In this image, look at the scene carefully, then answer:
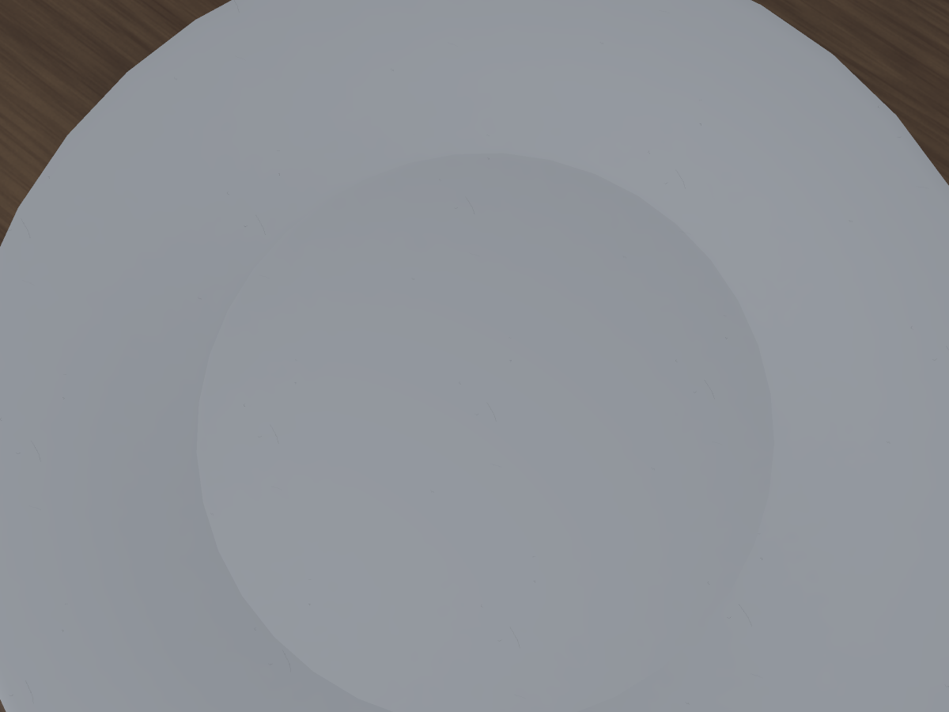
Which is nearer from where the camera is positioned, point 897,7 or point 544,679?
point 544,679

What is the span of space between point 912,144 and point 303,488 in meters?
0.16

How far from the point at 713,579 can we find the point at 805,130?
0.10 metres

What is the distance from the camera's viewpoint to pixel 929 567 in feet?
0.69

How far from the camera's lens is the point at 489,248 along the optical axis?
0.24 meters

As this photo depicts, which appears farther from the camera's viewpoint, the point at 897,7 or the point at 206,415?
the point at 897,7

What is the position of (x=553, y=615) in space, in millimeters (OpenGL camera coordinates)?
(18, -58, -221)

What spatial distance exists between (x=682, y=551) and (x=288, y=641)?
90 millimetres

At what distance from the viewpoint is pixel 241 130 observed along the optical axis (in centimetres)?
23.8

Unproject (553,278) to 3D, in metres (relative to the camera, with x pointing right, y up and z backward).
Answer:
(0.019, 0.019, -0.237)

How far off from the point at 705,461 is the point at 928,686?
64 mm

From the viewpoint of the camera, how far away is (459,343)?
234mm

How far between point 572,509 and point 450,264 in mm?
65

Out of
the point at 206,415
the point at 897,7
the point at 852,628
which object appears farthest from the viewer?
the point at 897,7

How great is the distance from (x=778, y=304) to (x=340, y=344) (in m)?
0.10

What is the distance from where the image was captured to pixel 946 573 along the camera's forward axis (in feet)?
0.68

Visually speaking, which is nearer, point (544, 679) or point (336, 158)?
point (544, 679)

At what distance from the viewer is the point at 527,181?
0.24m

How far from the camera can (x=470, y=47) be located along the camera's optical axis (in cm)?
24.1

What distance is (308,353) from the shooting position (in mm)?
235

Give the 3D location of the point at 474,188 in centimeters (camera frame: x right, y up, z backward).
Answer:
(0.0, 4.1, -24.2)

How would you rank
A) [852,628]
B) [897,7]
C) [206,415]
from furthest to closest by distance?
[897,7], [206,415], [852,628]

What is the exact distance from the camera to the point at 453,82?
242 mm
